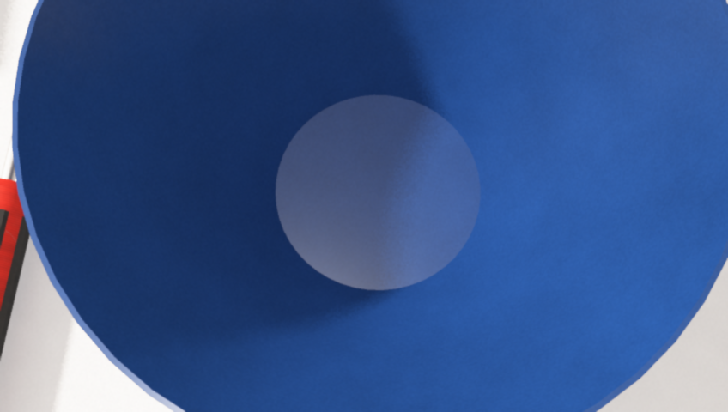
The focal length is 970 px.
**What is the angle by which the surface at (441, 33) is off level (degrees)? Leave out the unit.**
53

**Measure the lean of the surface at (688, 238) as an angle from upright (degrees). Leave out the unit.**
31

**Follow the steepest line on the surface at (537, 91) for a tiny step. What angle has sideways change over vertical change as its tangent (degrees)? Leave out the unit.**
37

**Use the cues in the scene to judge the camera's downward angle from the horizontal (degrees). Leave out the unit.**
73

